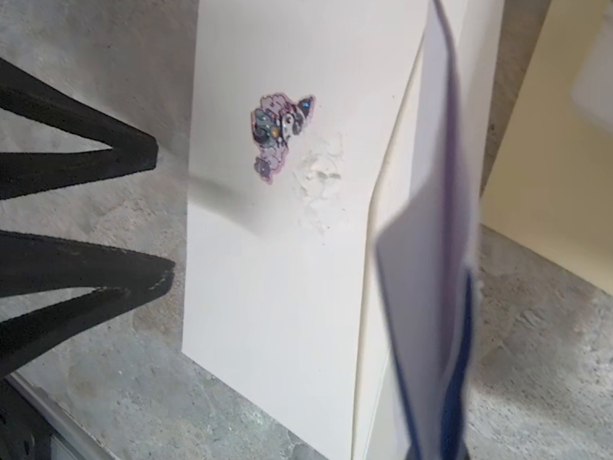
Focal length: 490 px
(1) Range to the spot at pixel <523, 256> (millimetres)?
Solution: It's 139 mm away.
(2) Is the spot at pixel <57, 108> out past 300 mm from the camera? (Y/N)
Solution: N
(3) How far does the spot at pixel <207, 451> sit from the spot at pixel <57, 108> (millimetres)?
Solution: About 170 mm, straight-line.
